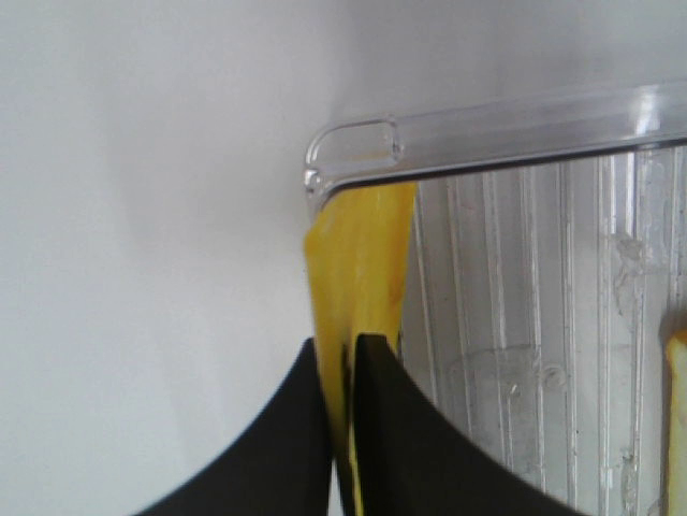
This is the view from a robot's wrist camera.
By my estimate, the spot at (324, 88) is 157 mm from the camera.
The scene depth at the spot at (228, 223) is 169 mm.
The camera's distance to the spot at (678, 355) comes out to 169 mm.
